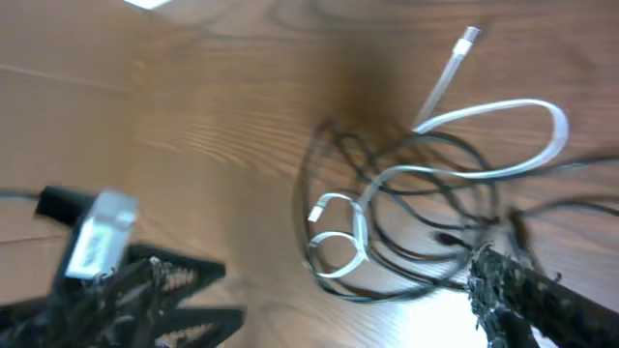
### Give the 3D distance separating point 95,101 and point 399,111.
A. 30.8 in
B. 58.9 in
A

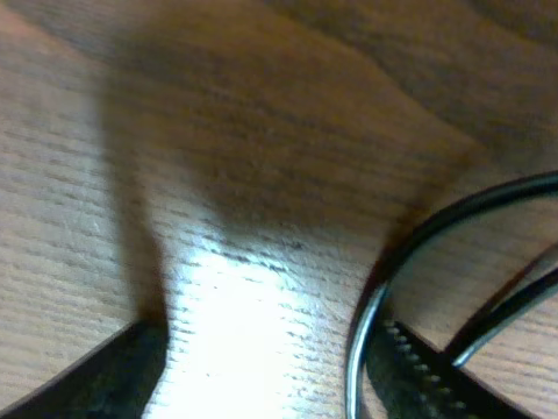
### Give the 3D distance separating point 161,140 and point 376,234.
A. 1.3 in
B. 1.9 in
B

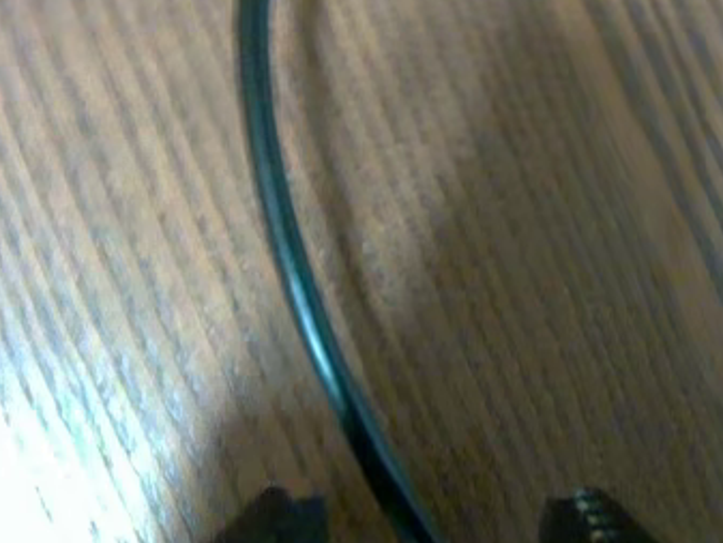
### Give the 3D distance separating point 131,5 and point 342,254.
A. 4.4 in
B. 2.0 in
B

